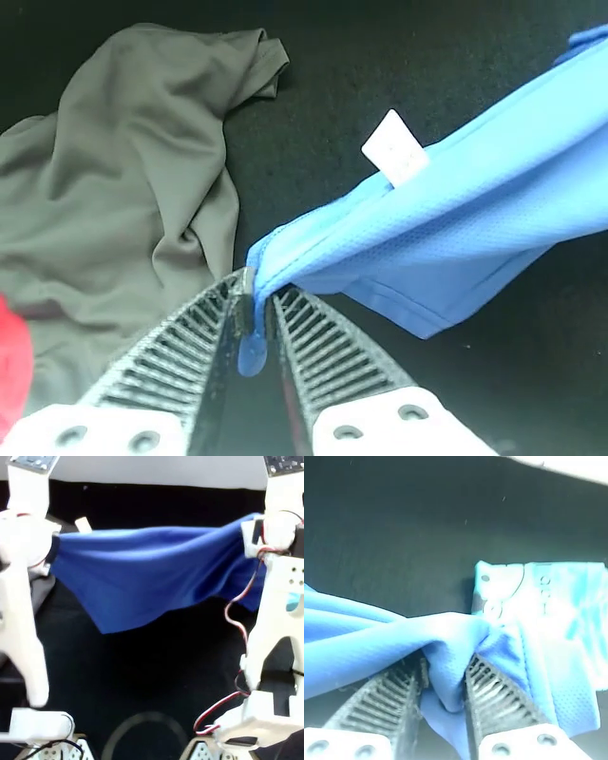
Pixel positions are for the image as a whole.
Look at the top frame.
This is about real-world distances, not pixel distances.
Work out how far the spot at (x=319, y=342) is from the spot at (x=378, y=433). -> 0.030 m
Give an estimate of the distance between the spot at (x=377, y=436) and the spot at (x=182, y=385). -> 0.040 m
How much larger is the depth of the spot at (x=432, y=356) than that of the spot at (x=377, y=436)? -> 0.247 m
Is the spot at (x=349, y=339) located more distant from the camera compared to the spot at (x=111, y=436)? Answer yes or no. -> yes
